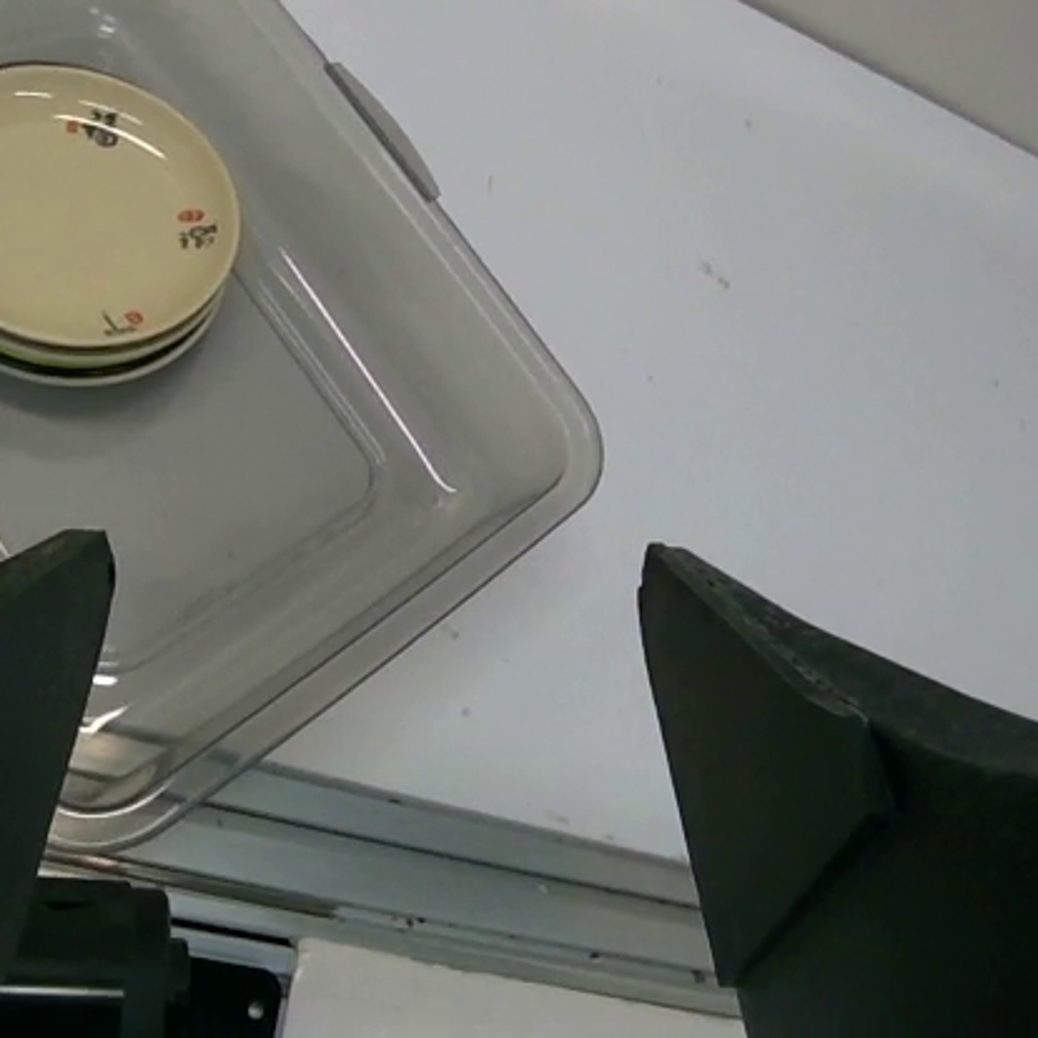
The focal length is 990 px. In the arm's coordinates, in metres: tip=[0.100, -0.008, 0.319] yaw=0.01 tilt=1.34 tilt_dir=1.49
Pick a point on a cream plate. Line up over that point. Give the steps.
Cream plate: at (66, 209)
Spot straight below the gripper: (118, 777)
Error right in the image ≈ -0.061 m
Error up in the image ≈ 0.240 m
Image right, in the arm's axes = (cos(yaw), sin(yaw)) = (cos(0.01), sin(0.01)) = (1.000, 0.010)
Image up, in the arm's axes = (-sin(yaw), cos(yaw)) = (-0.010, 1.000)
Move = error right × image right + error up × image up = -0.061 × (1.000, 0.010) + 0.240 × (-0.010, 1.000) = (-0.063, 0.239) m
Target = tip + move = (0.100, -0.008) + (-0.063, 0.239) = (0.037, 0.231) m
Length of the move = √((-0.063)² + 0.239²) = 0.247 m
Lined up already (within 0.02 m)? 0.247 ≥ 0.02, so no
